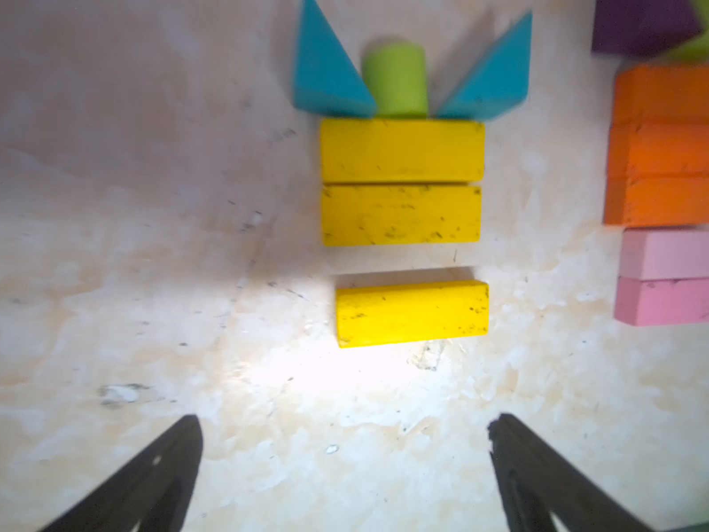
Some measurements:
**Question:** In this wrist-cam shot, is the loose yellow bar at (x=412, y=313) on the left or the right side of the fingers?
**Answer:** Right, no doubt.

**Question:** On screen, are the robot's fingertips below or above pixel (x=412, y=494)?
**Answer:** The robot's fingertips appear above pixel (x=412, y=494) in the photo.

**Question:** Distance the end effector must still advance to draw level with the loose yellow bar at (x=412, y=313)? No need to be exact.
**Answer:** Approximately 8 centimeters.

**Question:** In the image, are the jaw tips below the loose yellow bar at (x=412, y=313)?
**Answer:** Yes.

